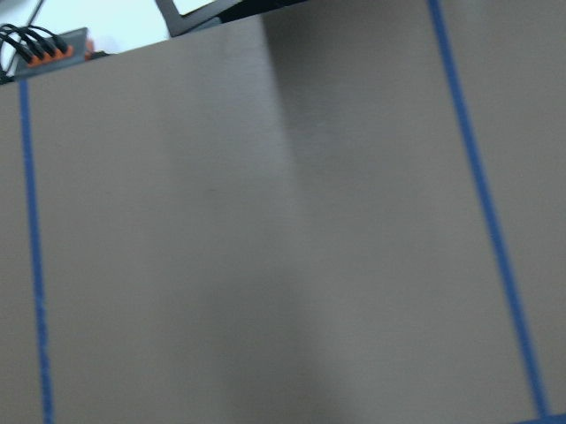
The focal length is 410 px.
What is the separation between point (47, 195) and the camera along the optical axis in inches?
15.30

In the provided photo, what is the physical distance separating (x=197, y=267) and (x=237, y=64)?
0.631 feet

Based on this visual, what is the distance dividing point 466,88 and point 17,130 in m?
0.428

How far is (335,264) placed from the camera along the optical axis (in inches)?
13.69

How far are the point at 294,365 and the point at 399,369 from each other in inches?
3.35

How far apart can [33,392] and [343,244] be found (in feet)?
0.996

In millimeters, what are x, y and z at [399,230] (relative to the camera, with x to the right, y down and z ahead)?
(98, 16, 346)

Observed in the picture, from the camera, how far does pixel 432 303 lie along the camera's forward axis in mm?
334

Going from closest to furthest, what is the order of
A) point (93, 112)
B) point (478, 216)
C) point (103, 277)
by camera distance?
point (478, 216), point (103, 277), point (93, 112)

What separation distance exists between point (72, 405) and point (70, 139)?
0.243 metres

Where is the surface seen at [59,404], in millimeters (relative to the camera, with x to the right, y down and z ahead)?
(-196, 169, 355)

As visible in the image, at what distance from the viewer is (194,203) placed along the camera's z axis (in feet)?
1.214

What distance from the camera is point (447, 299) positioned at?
334mm

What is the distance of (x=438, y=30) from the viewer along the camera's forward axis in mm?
370

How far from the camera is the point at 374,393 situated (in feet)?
1.079

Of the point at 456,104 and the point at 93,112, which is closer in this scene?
the point at 456,104

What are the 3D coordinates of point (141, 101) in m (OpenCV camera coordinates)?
(-0.136, -0.105, 0.392)

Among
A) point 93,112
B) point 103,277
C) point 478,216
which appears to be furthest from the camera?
point 93,112

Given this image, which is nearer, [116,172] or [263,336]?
[263,336]

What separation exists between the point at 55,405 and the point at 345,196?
0.313m

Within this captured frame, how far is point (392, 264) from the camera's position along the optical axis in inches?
13.49

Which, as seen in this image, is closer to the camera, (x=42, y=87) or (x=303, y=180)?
(x=303, y=180)

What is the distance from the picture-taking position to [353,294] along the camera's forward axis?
342mm
